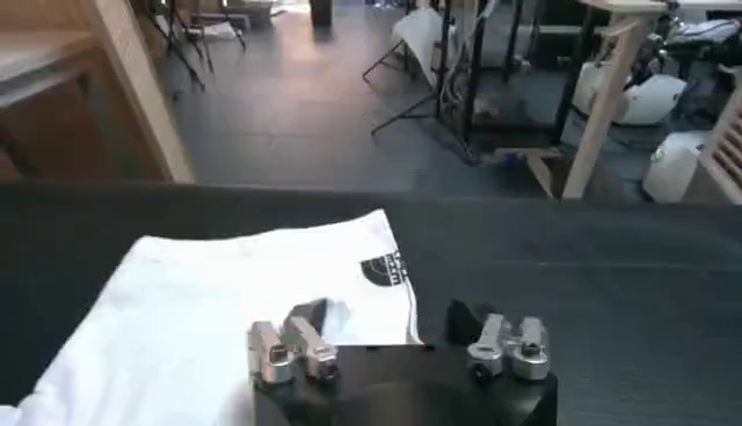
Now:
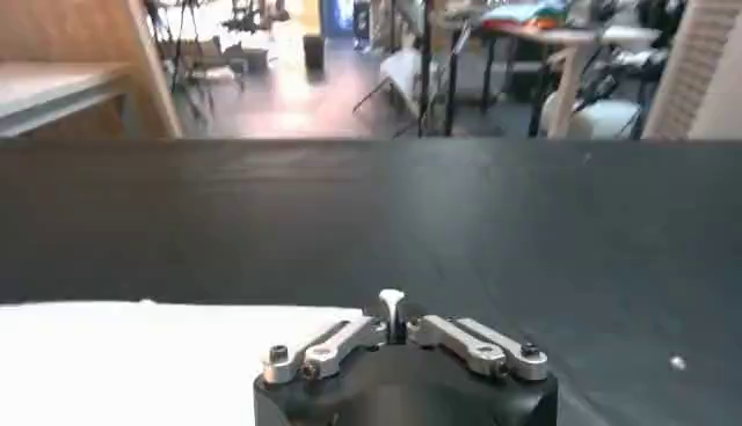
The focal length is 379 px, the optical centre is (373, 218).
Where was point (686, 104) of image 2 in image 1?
out of view
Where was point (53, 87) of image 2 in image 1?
out of view
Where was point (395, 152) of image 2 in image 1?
[449, 230]
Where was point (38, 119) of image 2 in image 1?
out of view
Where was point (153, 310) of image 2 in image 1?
out of view
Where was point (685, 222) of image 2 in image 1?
out of view
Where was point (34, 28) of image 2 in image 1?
out of view
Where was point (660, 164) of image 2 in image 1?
out of view
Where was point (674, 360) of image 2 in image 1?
out of view
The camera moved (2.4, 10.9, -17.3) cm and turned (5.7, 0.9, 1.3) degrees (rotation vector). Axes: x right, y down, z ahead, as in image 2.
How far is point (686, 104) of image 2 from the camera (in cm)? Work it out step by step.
In image 1: out of view, so can't triangulate
Depth: about 99.5 cm
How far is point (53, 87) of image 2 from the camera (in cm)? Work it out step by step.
In image 1: out of view, so can't triangulate
Depth: about 77.8 cm
